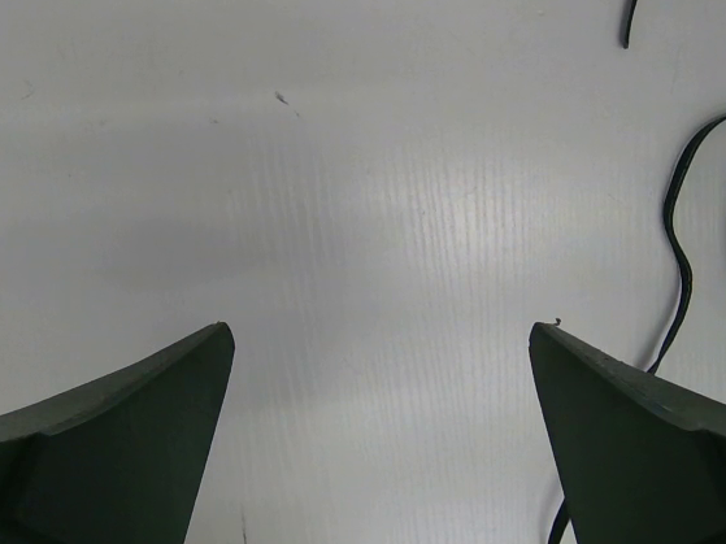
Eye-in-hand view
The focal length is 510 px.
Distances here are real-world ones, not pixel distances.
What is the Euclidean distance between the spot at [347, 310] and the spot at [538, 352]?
Roughly 13.3 centimeters.
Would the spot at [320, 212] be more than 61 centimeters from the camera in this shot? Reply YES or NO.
NO
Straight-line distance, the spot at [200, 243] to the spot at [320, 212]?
I'd say 6.0 centimeters.
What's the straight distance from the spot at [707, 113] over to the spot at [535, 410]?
About 18.4 centimeters, straight-line.
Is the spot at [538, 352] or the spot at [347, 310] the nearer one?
The spot at [538, 352] is the nearer one.
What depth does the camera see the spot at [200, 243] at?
About 24.9 centimeters from the camera.
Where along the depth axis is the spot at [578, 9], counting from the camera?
24.9 centimeters.
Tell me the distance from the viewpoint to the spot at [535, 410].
The spot at [535, 410] sits about 27.6 centimeters away.
